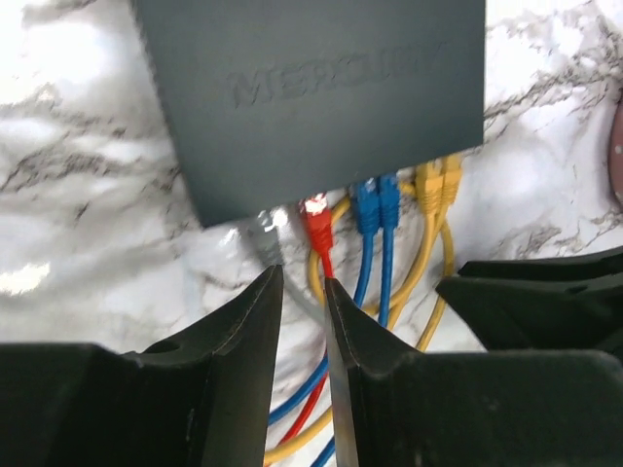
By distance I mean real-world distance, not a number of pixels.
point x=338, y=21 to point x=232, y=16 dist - 1.7 in
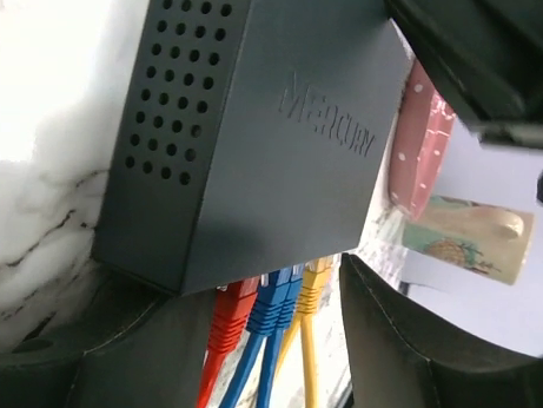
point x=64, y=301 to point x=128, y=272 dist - 0.6 in
